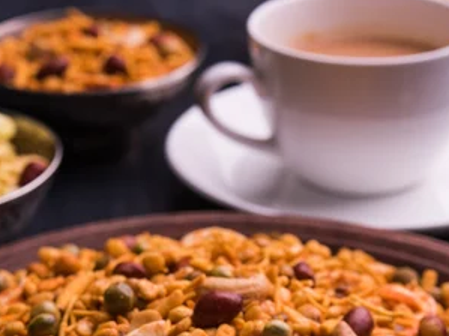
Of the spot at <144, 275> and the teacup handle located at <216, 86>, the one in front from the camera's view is the spot at <144, 275>.
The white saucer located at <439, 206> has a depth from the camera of 69.4 cm.
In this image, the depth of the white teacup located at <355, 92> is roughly 66.8 cm.
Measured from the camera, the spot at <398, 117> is 67.6 cm away.
